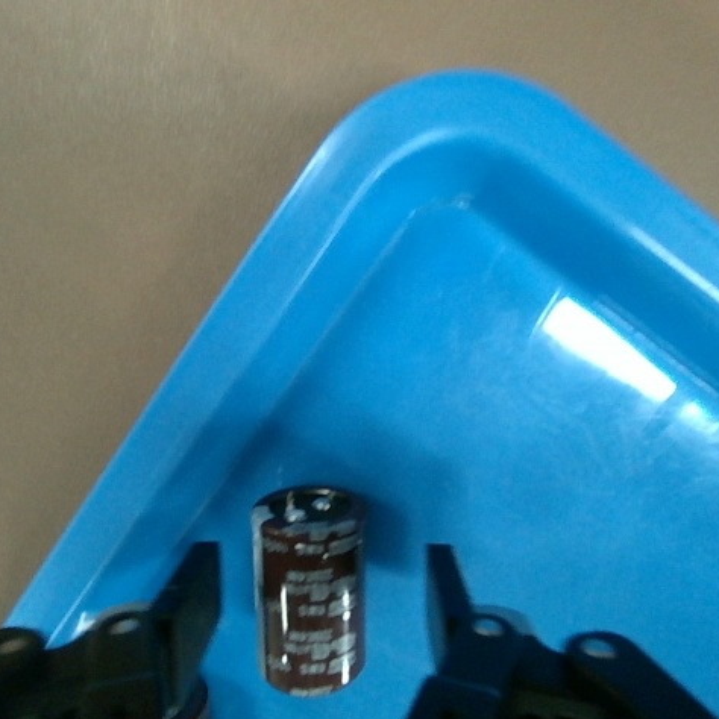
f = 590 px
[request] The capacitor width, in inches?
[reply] 1.0
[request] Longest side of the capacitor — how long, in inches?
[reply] 2.0
